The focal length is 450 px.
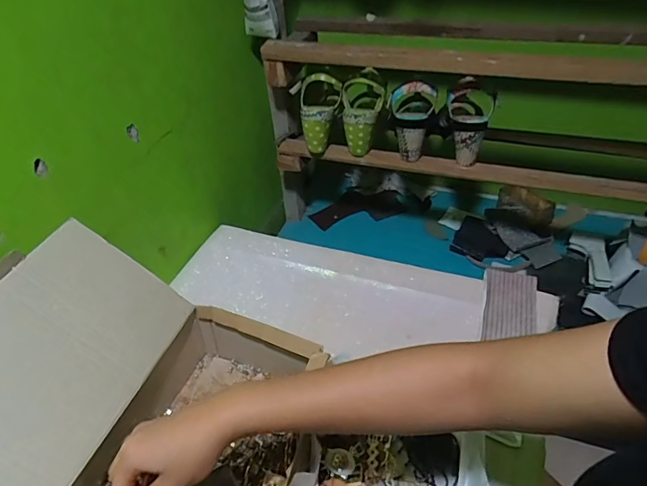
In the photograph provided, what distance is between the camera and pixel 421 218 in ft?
3.628

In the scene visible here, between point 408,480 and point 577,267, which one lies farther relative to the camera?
point 577,267

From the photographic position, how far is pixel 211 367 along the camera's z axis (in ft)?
2.155

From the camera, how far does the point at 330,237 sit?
109.1 centimetres

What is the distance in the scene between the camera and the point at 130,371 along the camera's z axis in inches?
20.68

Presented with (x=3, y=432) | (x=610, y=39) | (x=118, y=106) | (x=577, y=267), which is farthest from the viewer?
(x=577, y=267)

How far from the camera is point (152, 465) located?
1.129 ft

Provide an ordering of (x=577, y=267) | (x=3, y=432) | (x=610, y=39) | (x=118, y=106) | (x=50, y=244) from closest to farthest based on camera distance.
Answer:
(x=3, y=432)
(x=50, y=244)
(x=118, y=106)
(x=610, y=39)
(x=577, y=267)

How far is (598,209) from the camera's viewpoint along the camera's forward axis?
111.8cm

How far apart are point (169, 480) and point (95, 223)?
0.386 metres

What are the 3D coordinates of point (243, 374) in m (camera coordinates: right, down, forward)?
(-0.114, 0.188, 0.644)

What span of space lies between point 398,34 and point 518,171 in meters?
0.345

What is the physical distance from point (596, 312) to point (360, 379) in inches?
27.51

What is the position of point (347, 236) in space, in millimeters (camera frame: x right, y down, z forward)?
(58, -16, 1088)

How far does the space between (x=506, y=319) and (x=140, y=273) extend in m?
0.544

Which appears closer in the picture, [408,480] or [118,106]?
[408,480]

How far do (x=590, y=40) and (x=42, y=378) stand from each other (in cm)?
95.4

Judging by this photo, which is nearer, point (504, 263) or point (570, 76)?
point (570, 76)

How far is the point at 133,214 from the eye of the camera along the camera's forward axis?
26.46 inches

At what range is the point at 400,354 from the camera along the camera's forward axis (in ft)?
1.225

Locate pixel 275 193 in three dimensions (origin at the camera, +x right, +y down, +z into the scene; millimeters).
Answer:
(-117, -121, 1107)

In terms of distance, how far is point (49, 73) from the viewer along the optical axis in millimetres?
517
